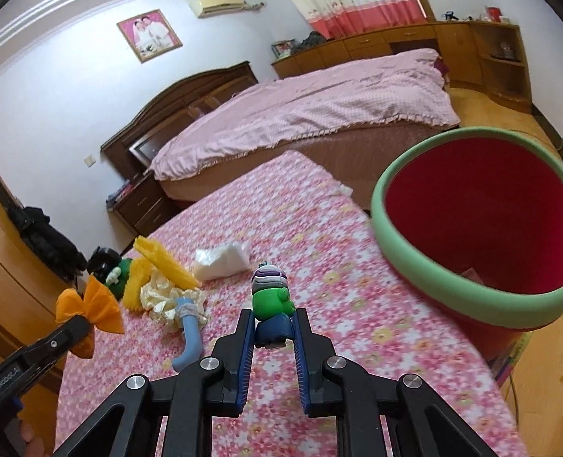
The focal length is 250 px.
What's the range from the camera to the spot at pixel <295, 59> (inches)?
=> Somewhere near 110.8 inches.
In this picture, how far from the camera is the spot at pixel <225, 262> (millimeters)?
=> I'd say 247 millimeters.
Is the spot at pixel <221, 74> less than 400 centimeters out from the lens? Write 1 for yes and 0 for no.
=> 1
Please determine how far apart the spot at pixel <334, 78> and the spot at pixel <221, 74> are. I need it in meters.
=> My estimate is 1.697 meters.
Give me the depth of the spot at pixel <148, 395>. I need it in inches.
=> 2.2 inches.
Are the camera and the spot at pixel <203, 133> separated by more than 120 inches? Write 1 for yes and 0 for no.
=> 0
